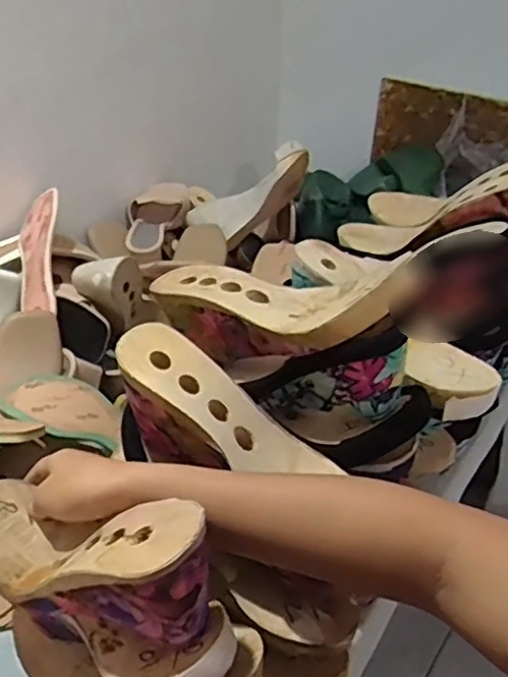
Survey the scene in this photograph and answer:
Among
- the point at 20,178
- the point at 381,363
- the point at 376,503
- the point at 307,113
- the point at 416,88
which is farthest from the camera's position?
the point at 307,113

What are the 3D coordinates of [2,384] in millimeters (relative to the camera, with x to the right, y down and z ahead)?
(-294, 54, 765)

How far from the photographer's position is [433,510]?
14.06 inches

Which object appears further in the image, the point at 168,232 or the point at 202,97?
the point at 202,97

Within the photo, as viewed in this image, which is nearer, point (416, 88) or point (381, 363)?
point (381, 363)

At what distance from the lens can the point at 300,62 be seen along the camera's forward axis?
1332 millimetres

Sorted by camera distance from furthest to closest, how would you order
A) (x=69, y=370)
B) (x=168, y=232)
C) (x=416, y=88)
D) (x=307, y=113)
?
1. (x=307, y=113)
2. (x=416, y=88)
3. (x=168, y=232)
4. (x=69, y=370)

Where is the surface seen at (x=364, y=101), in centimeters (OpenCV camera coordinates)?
(21.7, -46.3, 131.5)

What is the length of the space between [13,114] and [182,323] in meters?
0.498

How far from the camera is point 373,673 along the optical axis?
1230 mm

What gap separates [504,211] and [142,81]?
3.043ft

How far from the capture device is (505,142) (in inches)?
47.00

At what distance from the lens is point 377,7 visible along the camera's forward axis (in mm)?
1157

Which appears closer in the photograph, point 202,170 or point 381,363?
point 381,363

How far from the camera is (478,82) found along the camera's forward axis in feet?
3.654

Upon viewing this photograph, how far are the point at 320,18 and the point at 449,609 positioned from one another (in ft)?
3.879

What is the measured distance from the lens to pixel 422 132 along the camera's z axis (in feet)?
4.245

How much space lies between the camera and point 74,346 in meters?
0.819

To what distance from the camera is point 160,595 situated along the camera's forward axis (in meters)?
0.350

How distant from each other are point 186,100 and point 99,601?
1221 millimetres

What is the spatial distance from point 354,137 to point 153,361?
1012 mm

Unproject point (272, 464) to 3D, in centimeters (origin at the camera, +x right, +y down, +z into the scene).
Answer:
(1.4, 9.7, 50.1)

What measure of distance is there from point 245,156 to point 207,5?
0.296 metres
